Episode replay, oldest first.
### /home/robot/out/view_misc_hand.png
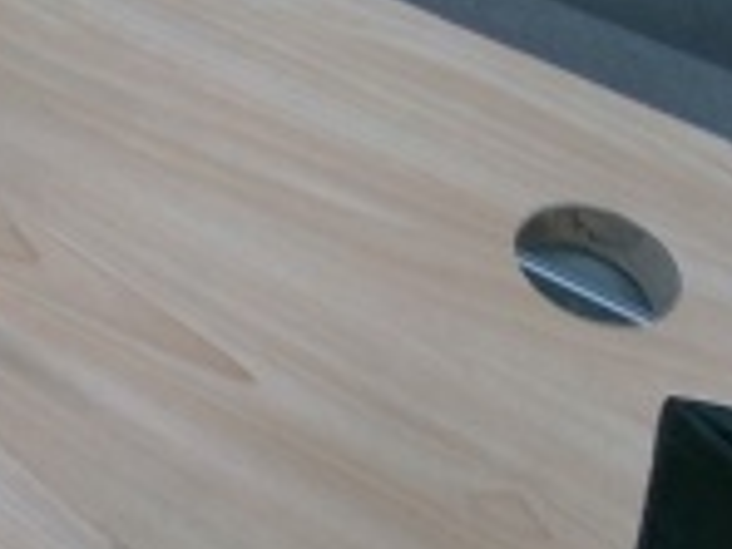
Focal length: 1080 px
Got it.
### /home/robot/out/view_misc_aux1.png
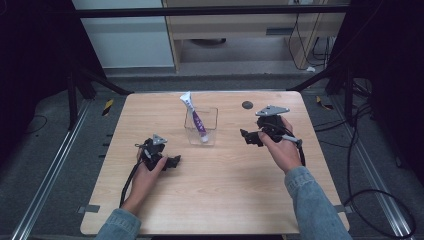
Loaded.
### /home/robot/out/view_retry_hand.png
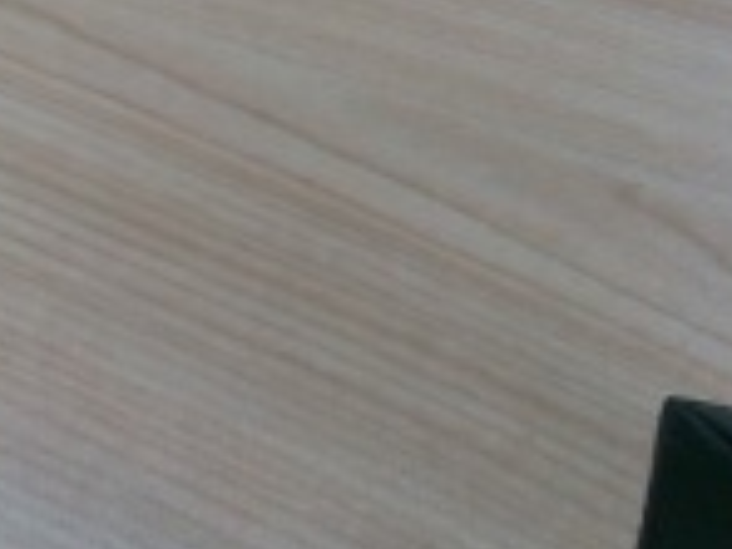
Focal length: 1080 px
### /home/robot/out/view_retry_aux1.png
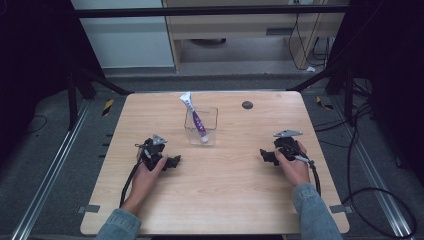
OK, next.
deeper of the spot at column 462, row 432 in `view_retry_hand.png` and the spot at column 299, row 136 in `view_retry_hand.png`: spot at column 299, row 136 in `view_retry_hand.png`
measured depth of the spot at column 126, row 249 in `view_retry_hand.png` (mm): 143
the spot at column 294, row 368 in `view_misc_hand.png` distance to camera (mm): 297
